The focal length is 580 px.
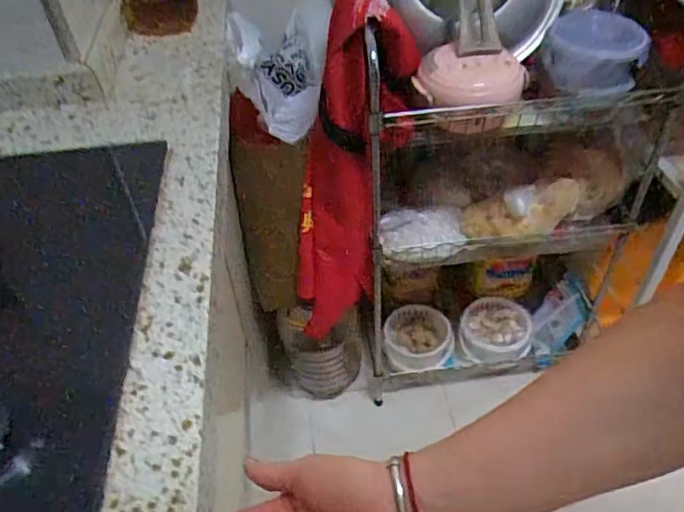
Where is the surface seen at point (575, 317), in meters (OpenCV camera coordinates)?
(0.495, 0.131, 1.224)

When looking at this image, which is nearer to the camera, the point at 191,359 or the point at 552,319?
the point at 191,359

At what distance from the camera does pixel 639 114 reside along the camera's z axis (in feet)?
2.726

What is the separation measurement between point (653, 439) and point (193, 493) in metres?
0.264

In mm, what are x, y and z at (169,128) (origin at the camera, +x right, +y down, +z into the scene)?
(-189, -139, 634)

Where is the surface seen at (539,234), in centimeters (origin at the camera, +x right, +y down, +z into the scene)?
(32.9, -3.7, 96.2)

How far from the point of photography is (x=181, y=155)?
0.596m

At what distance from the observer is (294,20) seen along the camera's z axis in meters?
0.908

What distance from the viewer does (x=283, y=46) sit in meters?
0.909

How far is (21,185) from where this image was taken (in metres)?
0.564

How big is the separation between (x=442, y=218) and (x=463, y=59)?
0.293 meters

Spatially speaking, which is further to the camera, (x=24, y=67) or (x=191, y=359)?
(x=24, y=67)

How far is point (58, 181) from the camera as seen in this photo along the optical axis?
560mm

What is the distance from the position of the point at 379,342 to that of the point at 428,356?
0.422 ft

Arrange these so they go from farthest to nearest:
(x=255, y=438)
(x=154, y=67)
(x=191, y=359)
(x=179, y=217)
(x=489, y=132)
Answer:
(x=255, y=438) > (x=489, y=132) > (x=154, y=67) > (x=179, y=217) > (x=191, y=359)

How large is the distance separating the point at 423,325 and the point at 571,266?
0.346m

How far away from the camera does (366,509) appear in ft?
1.153

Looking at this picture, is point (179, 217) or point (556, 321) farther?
point (556, 321)

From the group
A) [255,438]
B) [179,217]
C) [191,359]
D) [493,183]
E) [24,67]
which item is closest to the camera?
[191,359]

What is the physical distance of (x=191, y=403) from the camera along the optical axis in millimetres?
395

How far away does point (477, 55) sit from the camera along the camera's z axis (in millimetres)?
795

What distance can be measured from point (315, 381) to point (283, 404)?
0.291 feet

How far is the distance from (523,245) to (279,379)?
544 millimetres
